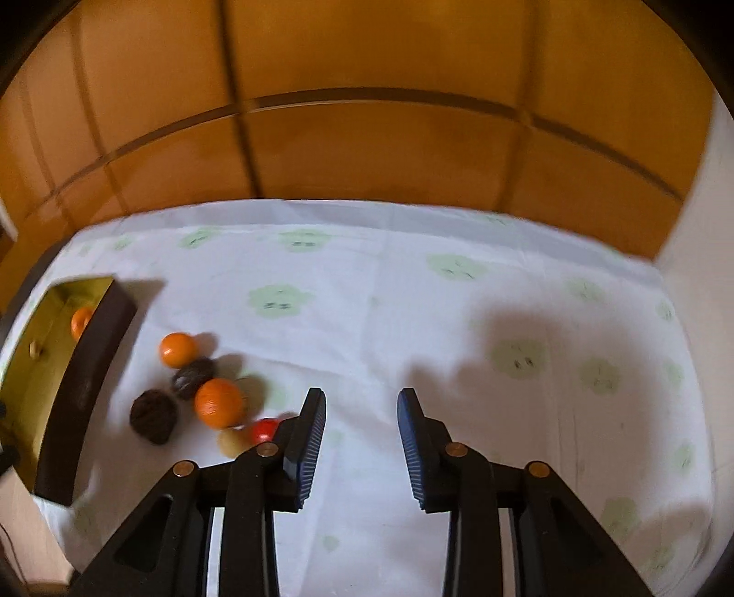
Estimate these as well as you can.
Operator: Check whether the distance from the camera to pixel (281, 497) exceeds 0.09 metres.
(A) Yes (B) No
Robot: B
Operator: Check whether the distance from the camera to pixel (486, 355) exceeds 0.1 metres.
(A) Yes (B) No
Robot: A
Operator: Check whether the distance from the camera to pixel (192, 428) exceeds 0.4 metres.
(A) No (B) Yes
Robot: A
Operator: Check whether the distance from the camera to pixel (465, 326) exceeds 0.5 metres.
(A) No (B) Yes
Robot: A
